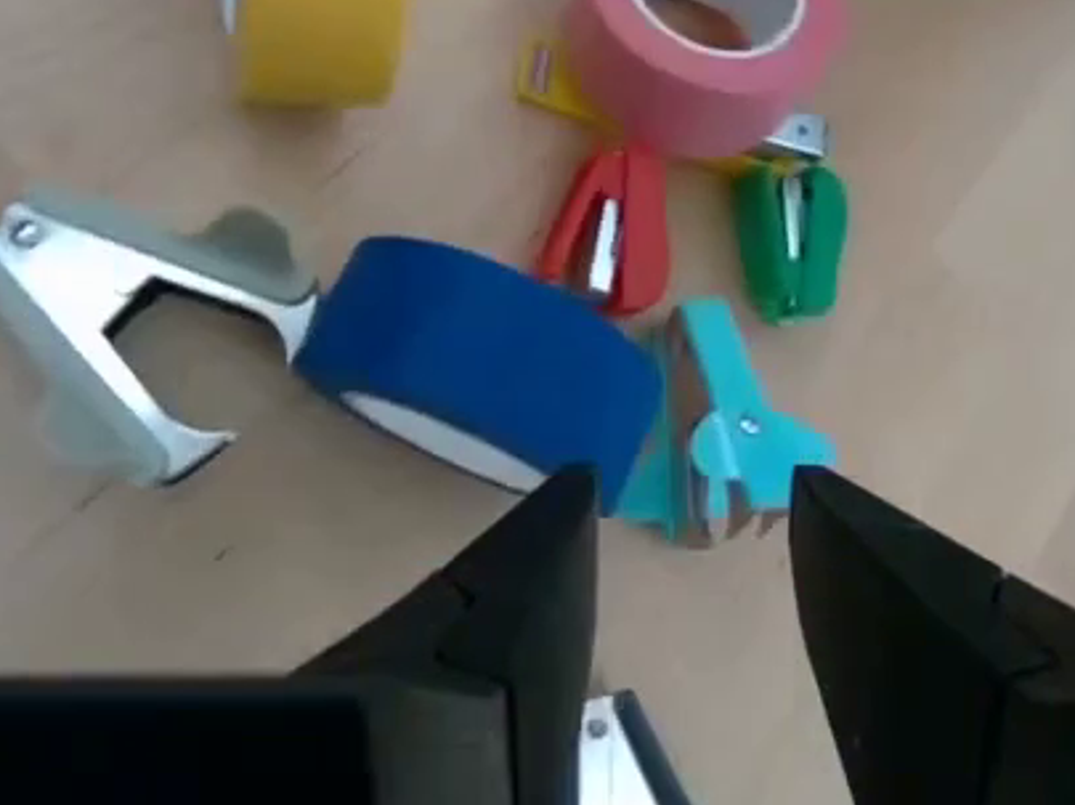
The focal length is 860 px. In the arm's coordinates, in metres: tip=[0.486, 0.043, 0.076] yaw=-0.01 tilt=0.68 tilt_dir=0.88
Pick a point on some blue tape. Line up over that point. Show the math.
Blue tape: pixel (487, 373)
Where the gripper would land: (484, 500)
Offset right in the picture ≈ -0.018 m
Offset up in the picture ≈ 0.020 m
Picture right, in the arm's axes = (cos(yaw), sin(yaw)) = (cos(-0.01), sin(-0.01)) = (1.000, -0.010)
Picture up, in the arm's axes = (-sin(yaw), cos(yaw)) = (0.010, 1.000)
Move = offset right × picture right + offset up × picture up = -0.018 × (1.000, -0.010) + 0.020 × (0.010, 1.000) = (-0.018, 0.020) m
New position = tip + move = (0.486, 0.043) + (-0.018, 0.020) = (0.468, 0.063) m
Distance to move = √((-0.018)² + 0.020²) = 0.027 m
Lined up before the move (within 0.02 m)? 0.027 ≥ 0.02, so no
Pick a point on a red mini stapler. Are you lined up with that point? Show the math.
Red mini stapler: pixel (611, 229)
Where the gripper would land: (484, 500)
Offset right in the picture ≈ 0.023 m
Offset up in the picture ≈ 0.060 m
Picture right, in the arm's axes = (cos(yaw), sin(yaw)) = (cos(-0.01), sin(-0.01)) = (1.000, -0.010)
Picture up, in the arm's axes = (-sin(yaw), cos(yaw)) = (0.010, 1.000)
Move = offset right × picture right + offset up × picture up = 0.023 × (1.000, -0.010) + 0.060 × (0.010, 1.000) = (0.024, 0.060) m
New position = tip + move = (0.486, 0.043) + (0.024, 0.060) = (0.510, 0.103) m
Distance to move = √(0.024² + 0.060²) = 0.065 m
Lined up (within 0.02 m)? 0.065 ≥ 0.02, so no
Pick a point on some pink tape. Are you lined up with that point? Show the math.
Pink tape: pixel (702, 3)
Where the gripper would land: (484, 500)
Offset right in the picture ≈ 0.054 m
Offset up in the picture ≈ 0.128 m
Picture right, in the arm's axes = (cos(yaw), sin(yaw)) = (cos(-0.01), sin(-0.01)) = (1.000, -0.010)
Picture up, in the arm's axes = (-sin(yaw), cos(yaw)) = (0.010, 1.000)
Move = offset right × picture right + offset up × picture up = 0.054 × (1.000, -0.010) + 0.128 × (0.010, 1.000) = (0.055, 0.127) m
New position = tip + move = (0.486, 0.043) + (0.055, 0.127) = (0.541, 0.170) m
Distance to move = √(0.055² + 0.127²) = 0.138 m
Lined up (within 0.02 m)? 0.138 ≥ 0.02, so no
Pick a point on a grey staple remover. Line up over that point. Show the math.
Grey staple remover: pixel (72, 288)
Where the gripper would land: (484, 500)
Offset right in the picture ≈ -0.078 m
Offset up in the picture ≈ 0.035 m
Picture right, in the arm's axes = (cos(yaw), sin(yaw)) = (cos(-0.01), sin(-0.01)) = (1.000, -0.010)
Picture up, in the arm's axes = (-sin(yaw), cos(yaw)) = (0.010, 1.000)
Move = offset right × picture right + offset up × picture up = -0.078 × (1.000, -0.010) + 0.035 × (0.010, 1.000) = (-0.078, 0.036) m
New position = tip + move = (0.486, 0.043) + (-0.078, 0.036) = (0.408, 0.079) m
Distance to move = √((-0.078)² + 0.036²) = 0.086 m
Lined up before the move (within 0.02 m)? 0.086 ≥ 0.02, so no
